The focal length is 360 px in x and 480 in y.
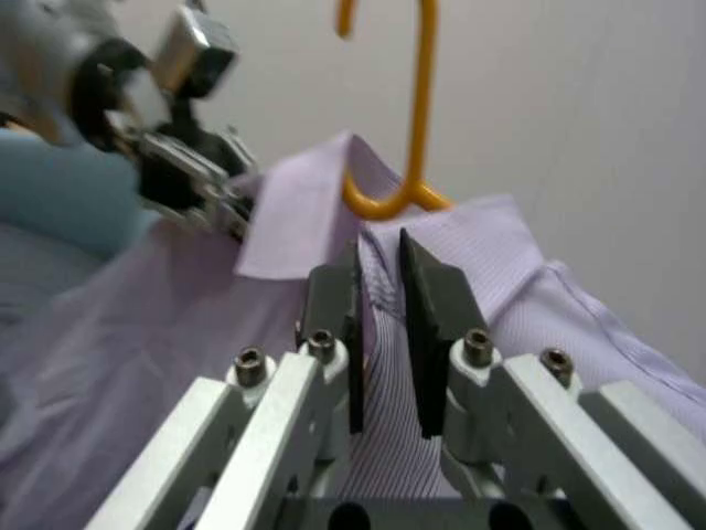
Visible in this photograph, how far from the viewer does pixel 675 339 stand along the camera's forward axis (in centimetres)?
47.2

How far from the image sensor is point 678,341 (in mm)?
470
